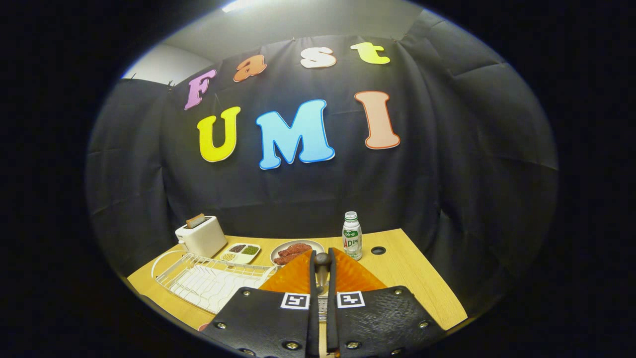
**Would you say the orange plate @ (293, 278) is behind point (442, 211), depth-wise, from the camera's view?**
nope

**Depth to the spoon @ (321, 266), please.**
about 0.109 m

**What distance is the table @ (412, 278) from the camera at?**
about 0.309 m

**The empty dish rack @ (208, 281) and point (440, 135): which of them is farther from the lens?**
point (440, 135)

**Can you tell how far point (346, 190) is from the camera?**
about 0.632 m

